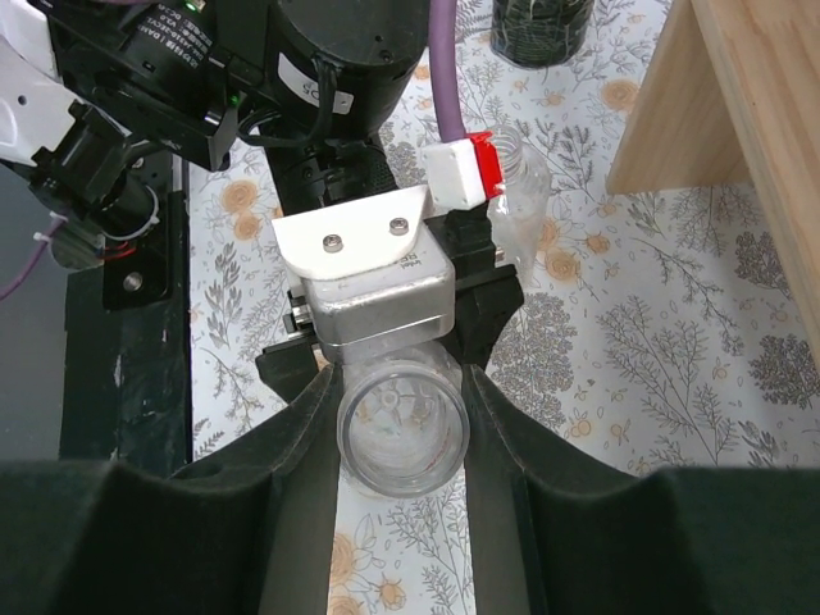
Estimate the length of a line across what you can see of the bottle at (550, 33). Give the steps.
Actual size ≈ 9.4 cm
Edge pixels: (491, 33), (584, 33)
Size in pixels = 584 - 491 = 93 px
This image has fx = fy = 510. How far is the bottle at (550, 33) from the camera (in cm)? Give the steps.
Distance = focal length * actual size / size in pixels = 510 * 9.4 / 93 = 51.5 cm
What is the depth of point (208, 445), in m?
0.430
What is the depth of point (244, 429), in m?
0.431
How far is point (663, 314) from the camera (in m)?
0.420
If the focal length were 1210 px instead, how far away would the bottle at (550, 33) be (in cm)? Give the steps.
Distance = focal length * actual size / size in pixels = 1210 * 9.4 / 93 = 122.3 cm
